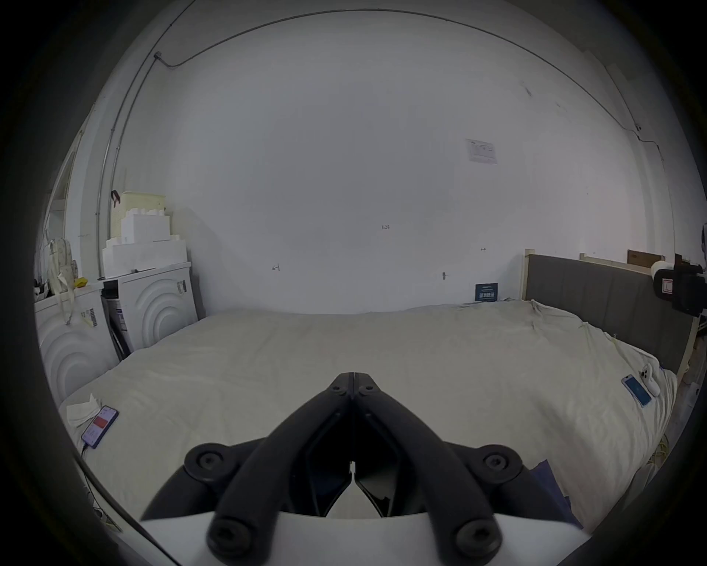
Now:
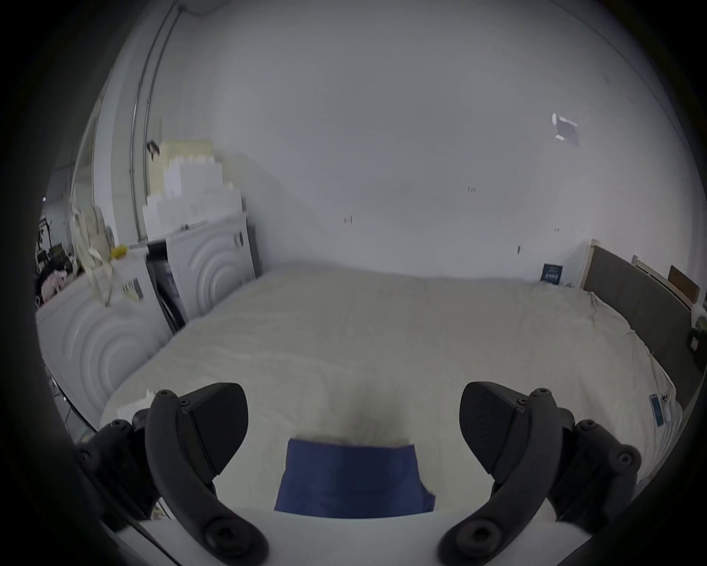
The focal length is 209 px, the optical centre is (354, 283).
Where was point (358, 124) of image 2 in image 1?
[282, 179]
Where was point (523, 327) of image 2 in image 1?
[440, 345]
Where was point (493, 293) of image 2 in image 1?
[415, 319]
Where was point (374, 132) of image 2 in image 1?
[295, 185]
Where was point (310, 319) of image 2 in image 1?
[227, 352]
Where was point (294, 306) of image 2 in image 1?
[218, 342]
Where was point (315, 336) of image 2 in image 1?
[227, 364]
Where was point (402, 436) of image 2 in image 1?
hidden
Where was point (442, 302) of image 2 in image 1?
[355, 333]
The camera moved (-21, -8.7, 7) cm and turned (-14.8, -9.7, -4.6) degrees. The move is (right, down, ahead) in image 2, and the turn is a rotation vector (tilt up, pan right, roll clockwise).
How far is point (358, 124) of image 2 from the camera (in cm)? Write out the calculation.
In image 1: (282, 179)
Lens distortion: too large to triangulate
Depth ≈ 86.0 cm
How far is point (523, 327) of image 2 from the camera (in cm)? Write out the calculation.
In image 1: (440, 345)
Lens distortion: too large to triangulate
Depth ≈ 59.3 cm
